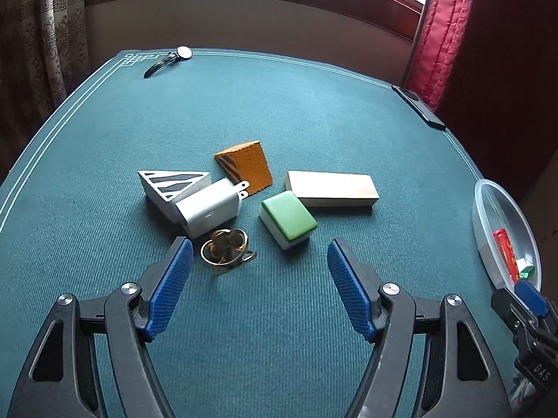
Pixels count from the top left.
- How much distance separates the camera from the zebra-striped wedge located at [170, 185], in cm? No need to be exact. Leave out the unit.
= 17
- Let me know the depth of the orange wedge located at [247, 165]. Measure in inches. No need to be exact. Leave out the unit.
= 8
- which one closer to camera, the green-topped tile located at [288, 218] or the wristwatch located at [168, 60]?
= green-topped tile
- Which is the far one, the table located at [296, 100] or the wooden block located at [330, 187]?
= table
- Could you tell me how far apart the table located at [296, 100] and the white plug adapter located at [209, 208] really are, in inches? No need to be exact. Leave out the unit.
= 10
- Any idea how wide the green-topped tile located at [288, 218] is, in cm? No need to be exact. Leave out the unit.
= 3
